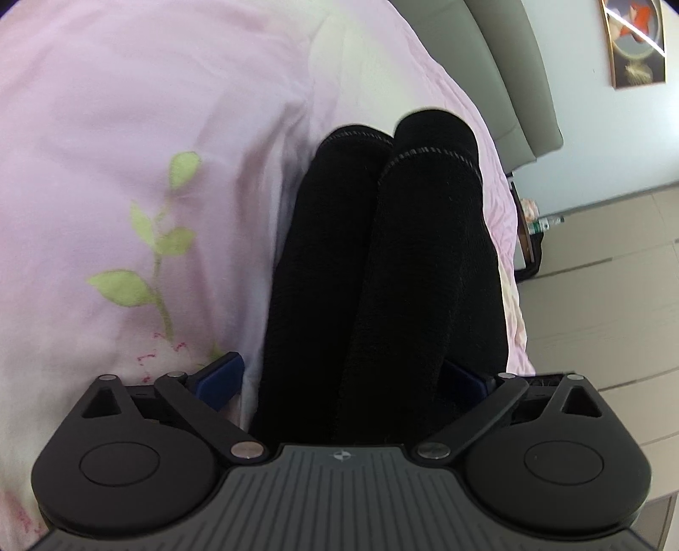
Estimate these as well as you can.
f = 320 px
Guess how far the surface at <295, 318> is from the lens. Approximately 0.144 meters.
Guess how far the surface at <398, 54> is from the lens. Approximately 0.500 meters.
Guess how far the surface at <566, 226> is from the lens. Approximately 1.784 meters.
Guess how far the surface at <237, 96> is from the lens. Approximately 0.160 meters.
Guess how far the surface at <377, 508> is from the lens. Approximately 0.044 meters.
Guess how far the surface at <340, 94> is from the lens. Approximately 0.277 meters.
